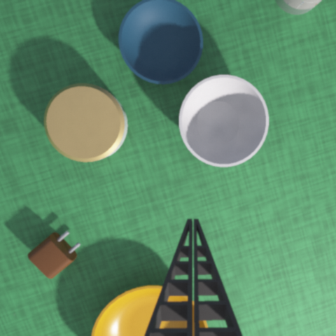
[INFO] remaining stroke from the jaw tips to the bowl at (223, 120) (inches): 8.5
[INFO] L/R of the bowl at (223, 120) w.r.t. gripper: right
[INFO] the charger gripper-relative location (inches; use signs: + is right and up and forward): -6.3, -5.0, +5.3
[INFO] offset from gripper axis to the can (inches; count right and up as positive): -4.5, +0.7
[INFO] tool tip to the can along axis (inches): 6.7
